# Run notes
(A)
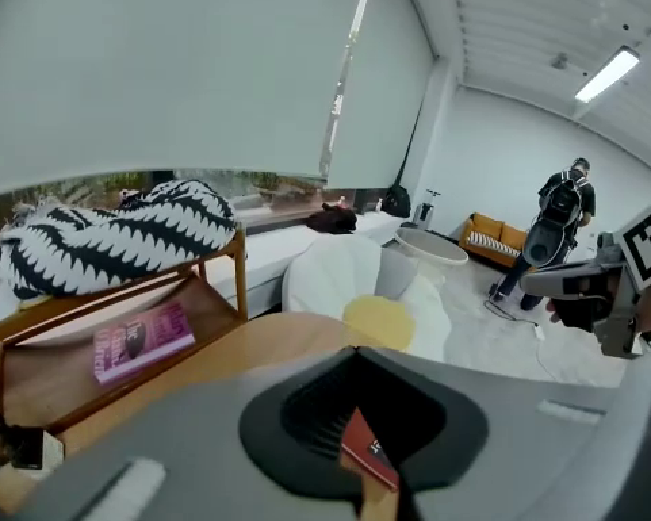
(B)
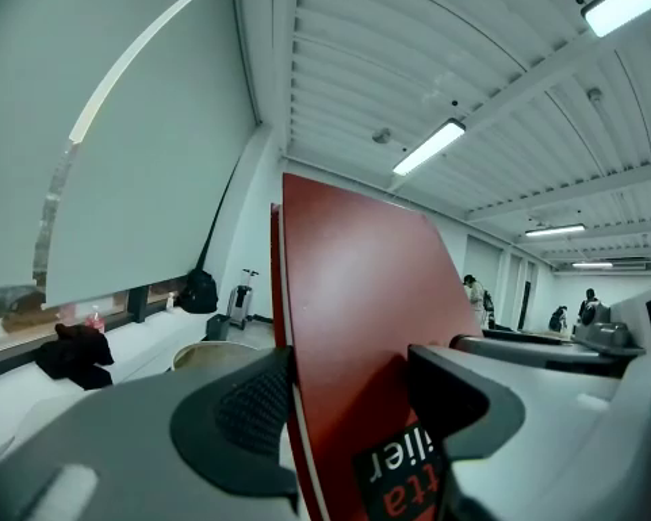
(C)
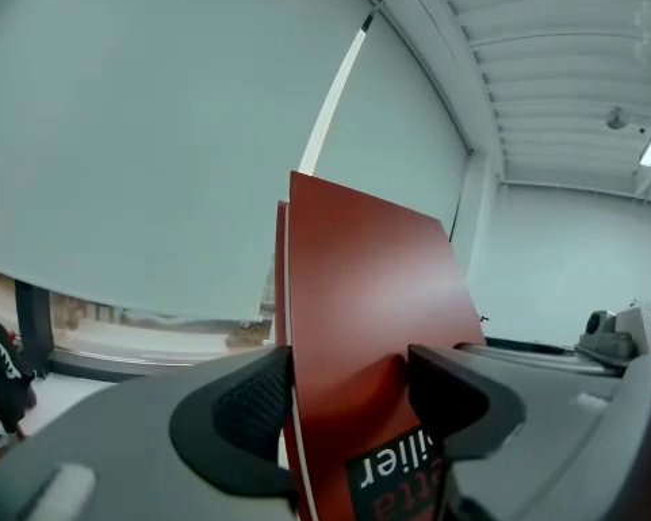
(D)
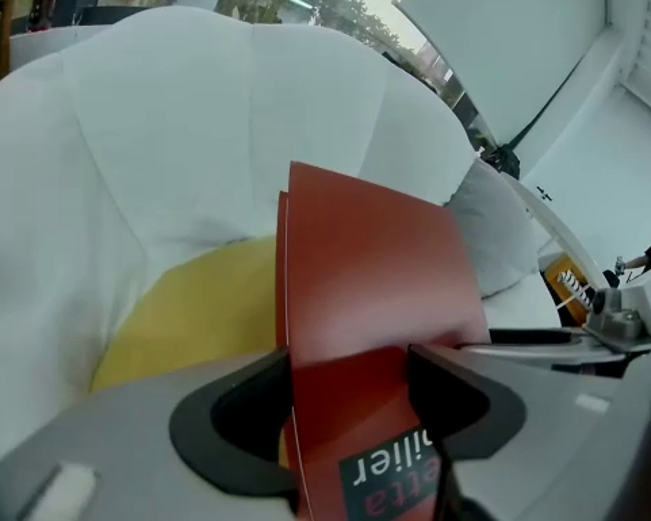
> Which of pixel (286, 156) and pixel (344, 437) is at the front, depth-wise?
pixel (344, 437)
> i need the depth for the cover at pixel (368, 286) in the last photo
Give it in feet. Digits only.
0.3
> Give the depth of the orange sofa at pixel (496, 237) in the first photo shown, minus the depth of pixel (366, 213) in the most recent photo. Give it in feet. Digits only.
7.9
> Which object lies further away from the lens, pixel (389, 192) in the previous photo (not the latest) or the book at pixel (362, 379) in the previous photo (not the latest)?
pixel (389, 192) in the previous photo (not the latest)
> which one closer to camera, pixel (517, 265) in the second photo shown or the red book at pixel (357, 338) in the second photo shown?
red book at pixel (357, 338) in the second photo shown
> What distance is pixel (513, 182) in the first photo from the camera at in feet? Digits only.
7.4
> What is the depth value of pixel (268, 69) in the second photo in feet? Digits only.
4.5
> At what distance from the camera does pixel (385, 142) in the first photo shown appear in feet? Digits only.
5.5
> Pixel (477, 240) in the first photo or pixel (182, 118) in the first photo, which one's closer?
pixel (182, 118) in the first photo
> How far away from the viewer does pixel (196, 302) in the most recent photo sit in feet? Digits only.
0.5
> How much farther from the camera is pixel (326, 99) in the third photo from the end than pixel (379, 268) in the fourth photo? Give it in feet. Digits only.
5.9
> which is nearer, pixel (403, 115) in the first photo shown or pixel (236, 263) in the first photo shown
pixel (236, 263) in the first photo shown
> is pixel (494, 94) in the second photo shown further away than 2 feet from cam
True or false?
True
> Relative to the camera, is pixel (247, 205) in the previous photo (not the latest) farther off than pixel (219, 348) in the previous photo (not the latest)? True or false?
False
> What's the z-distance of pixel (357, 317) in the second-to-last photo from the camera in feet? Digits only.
0.3
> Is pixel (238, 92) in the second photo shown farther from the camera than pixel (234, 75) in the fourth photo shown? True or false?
True
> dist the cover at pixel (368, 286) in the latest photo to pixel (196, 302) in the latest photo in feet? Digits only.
0.5
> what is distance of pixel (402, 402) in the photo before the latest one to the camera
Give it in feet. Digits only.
0.3
